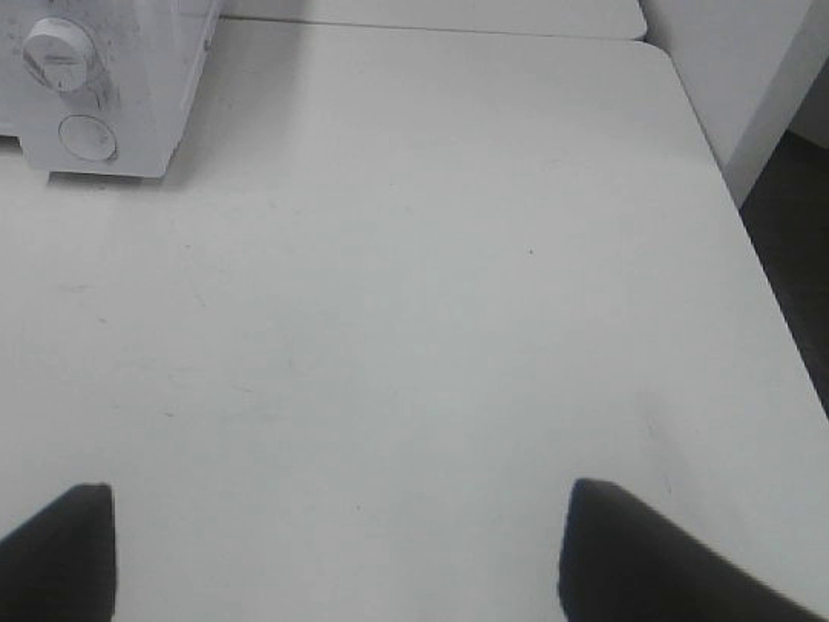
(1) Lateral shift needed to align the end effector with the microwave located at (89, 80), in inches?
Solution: 5.6 inches to the left.
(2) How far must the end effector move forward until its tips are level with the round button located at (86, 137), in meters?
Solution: 0.411 meters.
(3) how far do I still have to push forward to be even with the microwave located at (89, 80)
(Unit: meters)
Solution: 0.388 meters.
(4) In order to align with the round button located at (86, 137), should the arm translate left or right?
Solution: Left.
